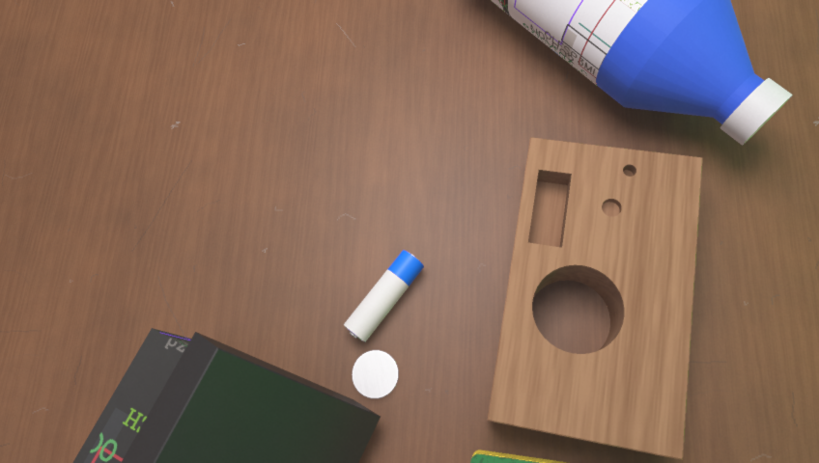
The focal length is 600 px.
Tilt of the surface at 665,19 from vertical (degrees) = 68 degrees
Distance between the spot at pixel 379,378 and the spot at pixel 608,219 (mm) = 138 millimetres
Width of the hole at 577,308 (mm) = 41 millimetres
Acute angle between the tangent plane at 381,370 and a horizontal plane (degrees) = 0 degrees
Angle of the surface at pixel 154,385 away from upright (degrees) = 90 degrees
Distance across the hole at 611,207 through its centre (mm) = 9 millimetres
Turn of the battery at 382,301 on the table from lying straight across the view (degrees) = 52 degrees
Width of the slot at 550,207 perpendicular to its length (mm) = 16 millimetres
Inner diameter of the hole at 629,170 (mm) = 6 millimetres
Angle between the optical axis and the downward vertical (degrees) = 19 degrees
